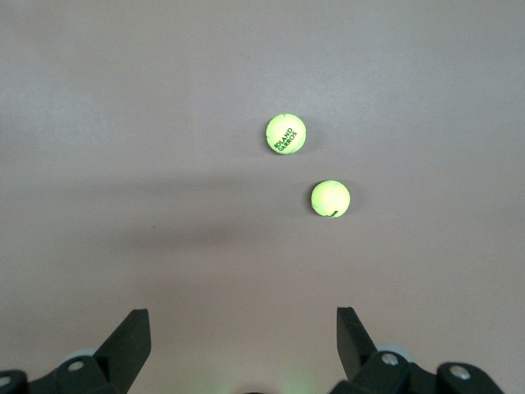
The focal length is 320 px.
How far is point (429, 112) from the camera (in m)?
0.58
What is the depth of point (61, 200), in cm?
60.7
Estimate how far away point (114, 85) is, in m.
0.57
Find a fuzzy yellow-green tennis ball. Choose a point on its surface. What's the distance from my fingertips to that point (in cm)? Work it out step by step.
Where the fingertips would meet: pixel (243, 313), depth: about 16.4 cm
Fuzzy yellow-green tennis ball: pixel (287, 129), depth: about 52.6 cm
Ahead = object depth - fingertip depth = 52.6 - 16.4 = 36.2 cm
Right of the fingertips: about 4.9 cm
Down from the fingertips: about -17.4 cm
Distance = sqrt(ahead^2 + right^2 + down^2) = sqrt(36.2^2 + 4.9^2 + (-17.4)^2) = 40.5 cm
